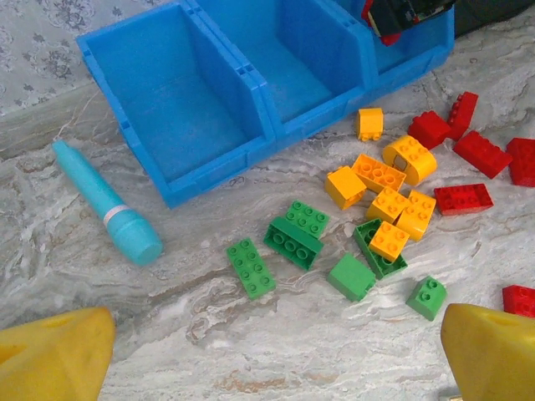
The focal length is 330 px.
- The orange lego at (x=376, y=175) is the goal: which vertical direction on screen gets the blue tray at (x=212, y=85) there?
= down
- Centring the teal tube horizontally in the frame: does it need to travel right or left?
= right
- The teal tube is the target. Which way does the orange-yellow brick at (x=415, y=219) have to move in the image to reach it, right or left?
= left
